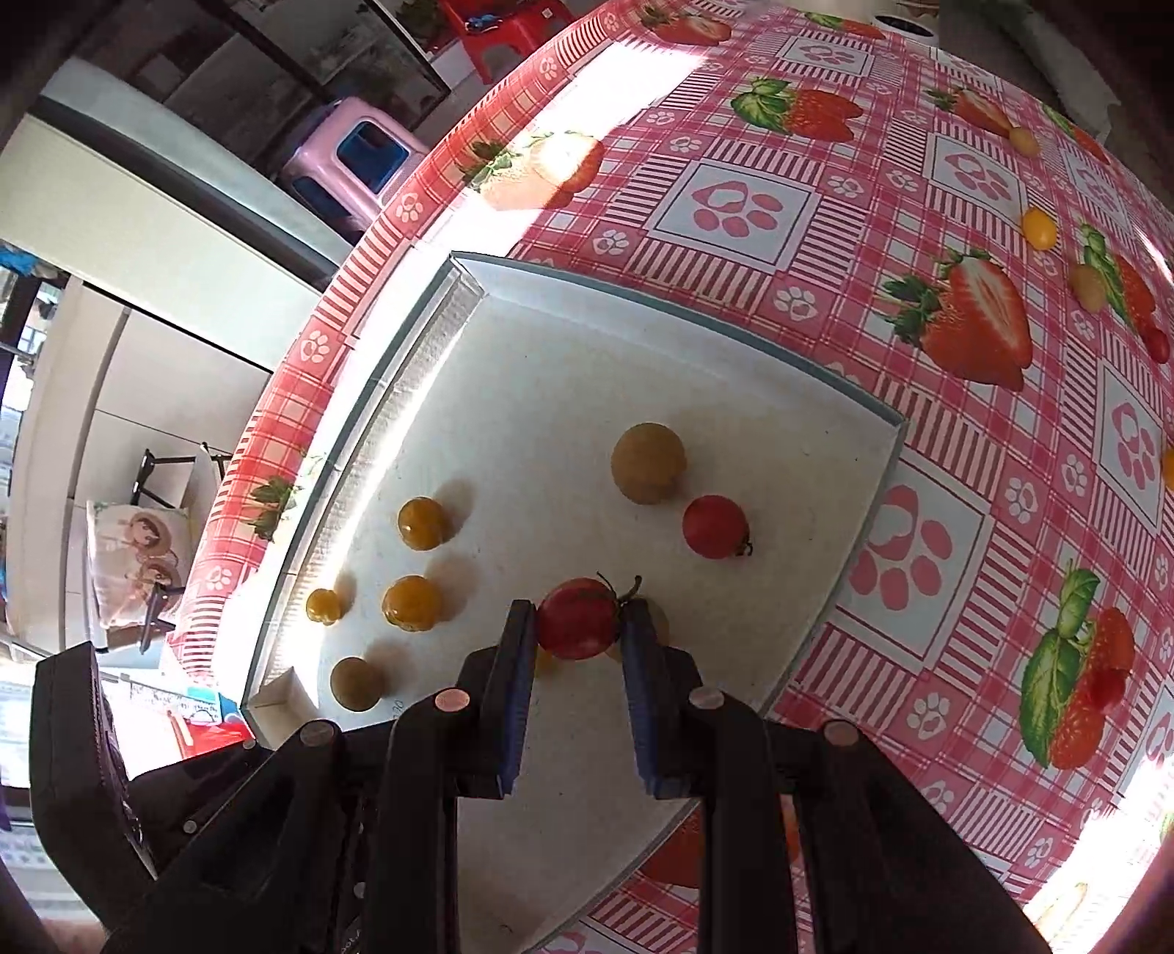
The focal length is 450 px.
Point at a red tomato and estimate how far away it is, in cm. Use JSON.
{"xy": [577, 616], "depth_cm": 11.8}
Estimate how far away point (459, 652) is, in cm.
18.6
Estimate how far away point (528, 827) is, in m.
0.16
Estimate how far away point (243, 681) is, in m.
0.20
